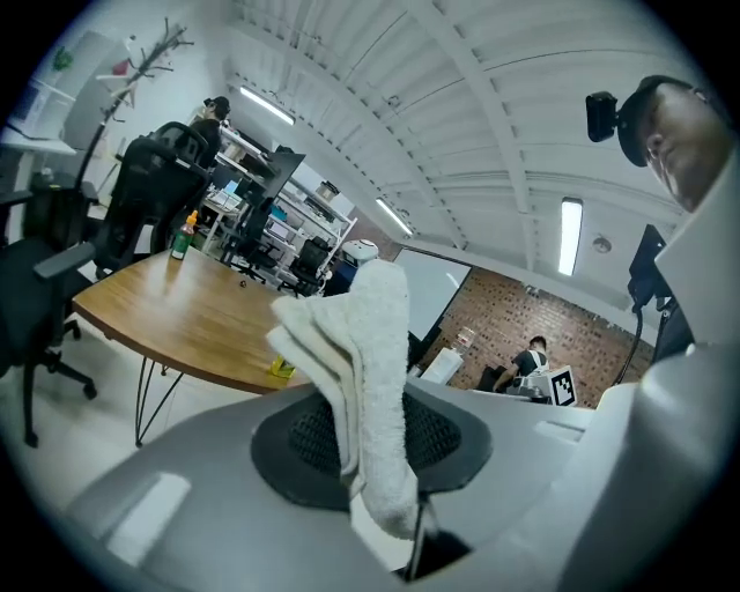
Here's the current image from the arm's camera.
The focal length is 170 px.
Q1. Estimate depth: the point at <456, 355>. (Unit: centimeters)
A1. 246.3 centimeters

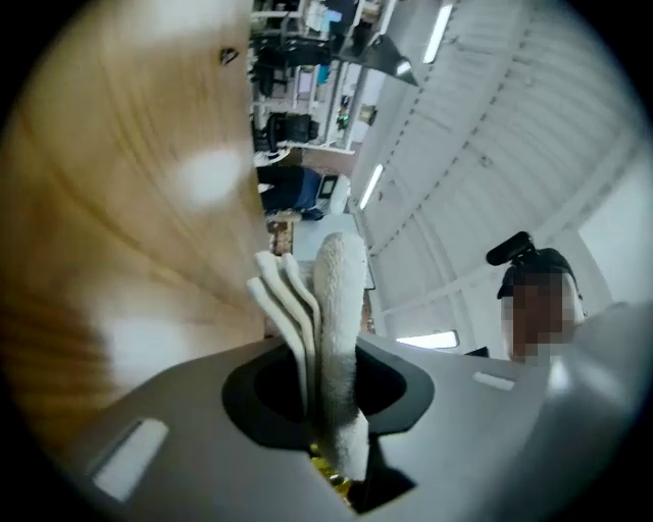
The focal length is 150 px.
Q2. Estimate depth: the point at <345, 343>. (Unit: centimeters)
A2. 8.6 centimeters

